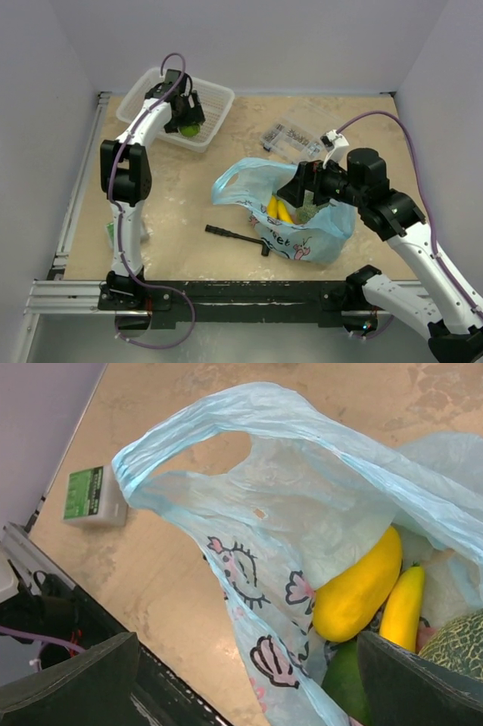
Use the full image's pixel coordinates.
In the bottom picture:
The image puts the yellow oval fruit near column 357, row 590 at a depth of 12.7 inches.
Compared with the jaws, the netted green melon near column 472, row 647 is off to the right.
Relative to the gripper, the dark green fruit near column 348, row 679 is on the right.
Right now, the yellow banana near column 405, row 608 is 8.8 inches from the gripper tips.
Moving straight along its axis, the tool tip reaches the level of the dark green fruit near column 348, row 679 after 2.9 inches.
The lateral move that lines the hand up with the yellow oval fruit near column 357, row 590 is 3.7 inches right.
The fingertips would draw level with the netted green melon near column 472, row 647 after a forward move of 1.7 inches.
